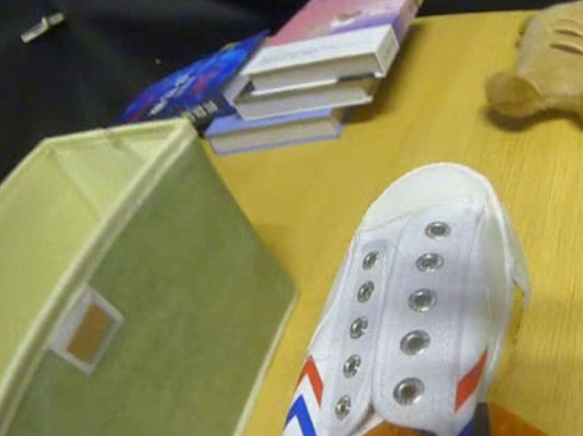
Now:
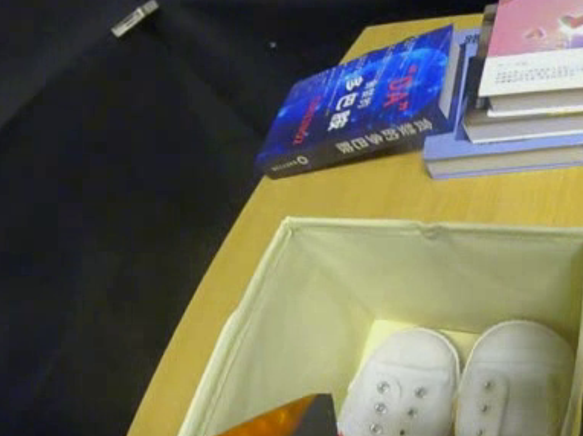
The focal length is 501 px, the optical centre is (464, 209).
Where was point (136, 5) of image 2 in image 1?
[45, 16]
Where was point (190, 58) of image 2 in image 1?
[83, 68]
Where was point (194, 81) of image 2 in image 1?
[87, 89]
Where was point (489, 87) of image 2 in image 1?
[251, 68]
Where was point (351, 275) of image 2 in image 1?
[91, 201]
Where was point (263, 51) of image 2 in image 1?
[147, 65]
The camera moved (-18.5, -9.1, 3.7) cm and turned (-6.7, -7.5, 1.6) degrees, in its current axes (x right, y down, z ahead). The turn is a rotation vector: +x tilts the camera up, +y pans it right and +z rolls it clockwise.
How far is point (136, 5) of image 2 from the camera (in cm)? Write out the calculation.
Same point in image 1: (45, 16)
Lens distortion: too large to triangulate
Depth ≈ 72.6 cm
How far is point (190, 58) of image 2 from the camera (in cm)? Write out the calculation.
Same point in image 1: (83, 68)
Lens distortion: too large to triangulate
Depth ≈ 84.1 cm
